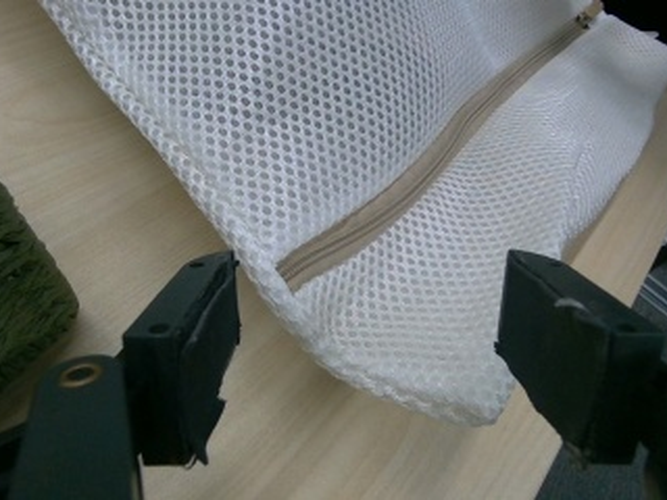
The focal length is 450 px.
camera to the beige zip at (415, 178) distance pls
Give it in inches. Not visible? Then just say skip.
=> 8.4
